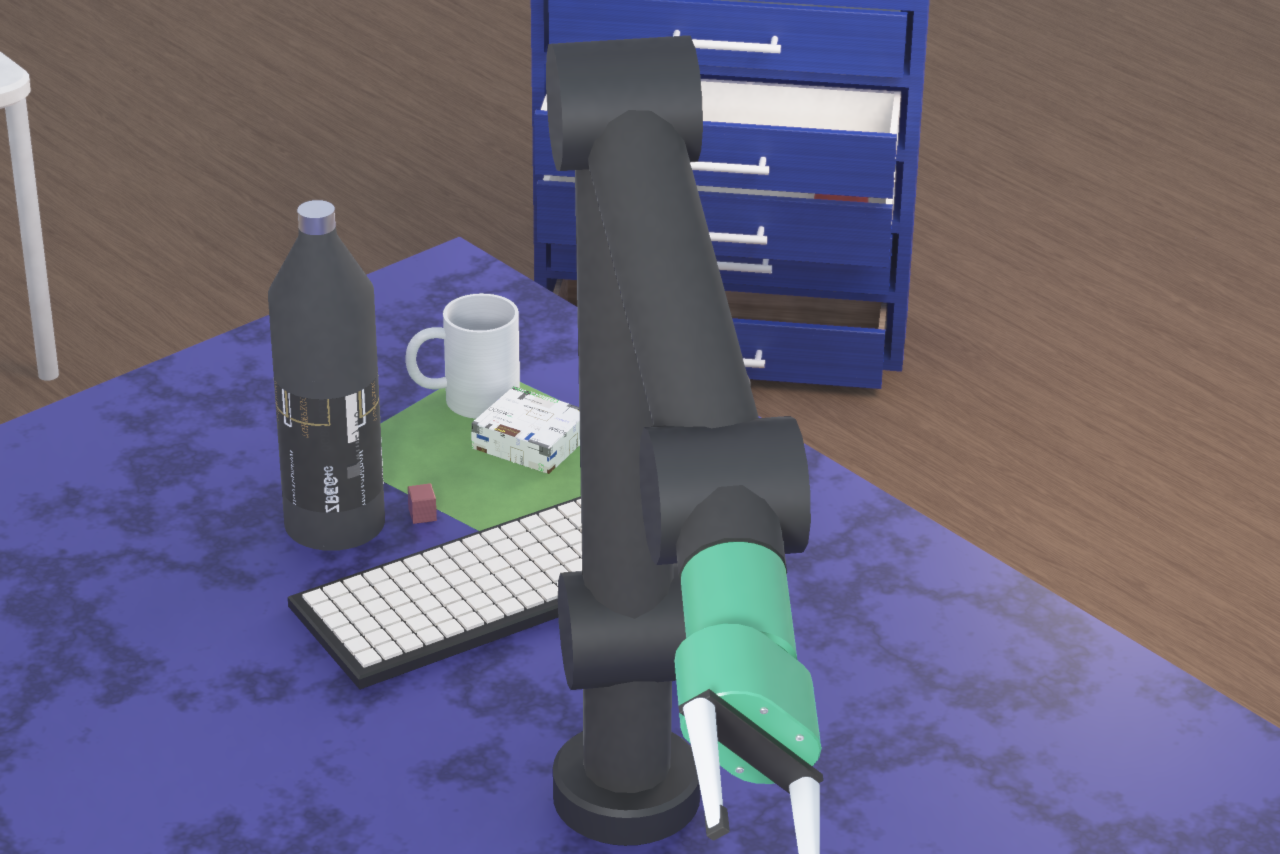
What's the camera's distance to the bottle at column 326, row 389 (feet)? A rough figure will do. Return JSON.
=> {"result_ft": 8}
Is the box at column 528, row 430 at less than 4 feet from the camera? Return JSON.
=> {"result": false}
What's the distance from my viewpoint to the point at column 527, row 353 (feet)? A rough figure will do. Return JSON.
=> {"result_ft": 9}
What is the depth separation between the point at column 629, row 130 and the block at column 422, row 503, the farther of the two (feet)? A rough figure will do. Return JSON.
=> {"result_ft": 2}
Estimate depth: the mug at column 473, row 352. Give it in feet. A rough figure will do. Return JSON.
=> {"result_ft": 9}
